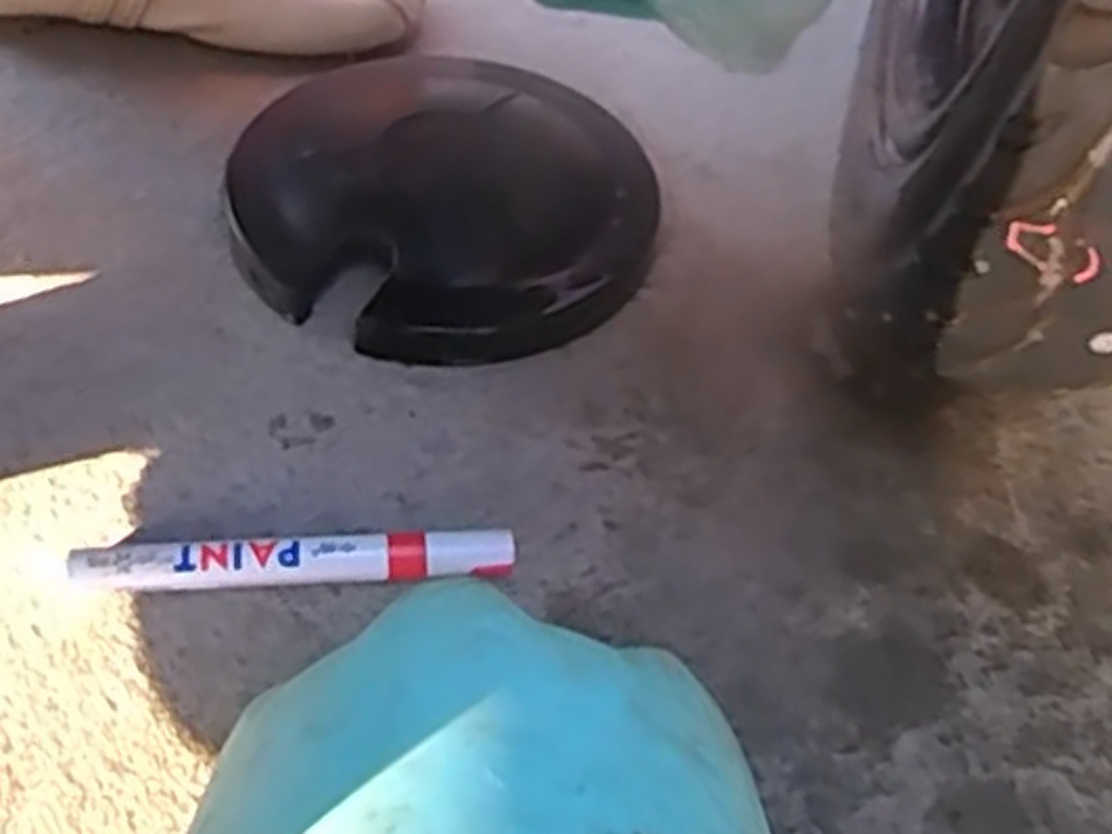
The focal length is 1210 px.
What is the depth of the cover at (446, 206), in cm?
51.3
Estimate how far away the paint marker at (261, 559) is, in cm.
39.4
